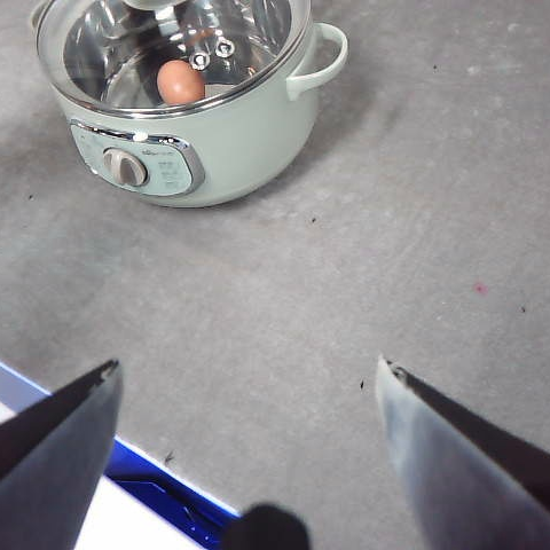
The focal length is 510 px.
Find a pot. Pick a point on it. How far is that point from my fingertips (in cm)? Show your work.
Where the fingertips would meet: at (263, 397), depth ~ 12.3 cm
Pot: at (205, 149), depth ~ 42.3 cm
Forward = object depth - fingertip depth = 42.3 - 12.3 = 30.0 cm
Right of the fingertips ~ -4.5 cm
Down from the fingertips ~ -13.1 cm
Straight-line distance = sqrt(forward**2 + right**2 + down**2) = sqrt(30.0**2 + (-4.5)**2 + (-13.1)**2) = 33.0 cm
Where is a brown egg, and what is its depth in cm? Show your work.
Location: (179, 83)
Edges: (159, 85), (200, 77)
Span in the image = sqrt((200 - 159)**2 + (85 - 77)**2) = 42 px
True span ~ 4.0 cm
Distance from the camera = focal length * true span / span in the image = 510 * 4.0 / 42 = 48.6 cm
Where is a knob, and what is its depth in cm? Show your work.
Location: (124, 165)
Edges: (113, 148), (137, 186)
Span in the image = sqrt((137 - 113)**2 + (186 - 148)**2) = 45 px
True span ~ 3.8 cm
Distance from the camera = focal length * true span / span in the image = 510 * 3.8 / 45 = 43.1 cm
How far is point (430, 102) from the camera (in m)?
0.542
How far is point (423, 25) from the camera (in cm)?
59.9
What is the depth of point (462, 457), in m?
0.093
